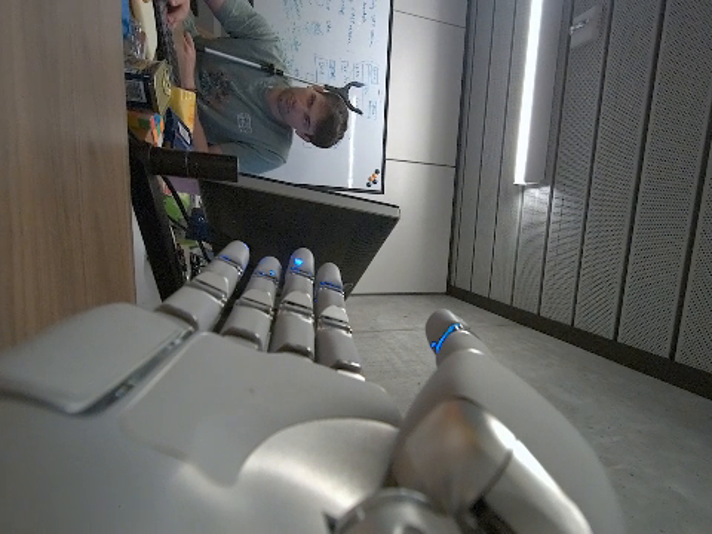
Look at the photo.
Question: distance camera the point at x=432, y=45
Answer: Looks like 229.6 centimetres.

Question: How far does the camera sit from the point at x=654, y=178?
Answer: 124.2 centimetres, roughly.

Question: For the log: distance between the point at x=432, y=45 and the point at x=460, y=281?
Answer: ~153.8 centimetres

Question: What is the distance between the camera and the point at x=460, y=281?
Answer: Its depth is about 243.1 centimetres.

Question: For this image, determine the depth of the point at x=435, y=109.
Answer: Its depth is about 236.1 centimetres.

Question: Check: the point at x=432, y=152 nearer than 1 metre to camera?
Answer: No.

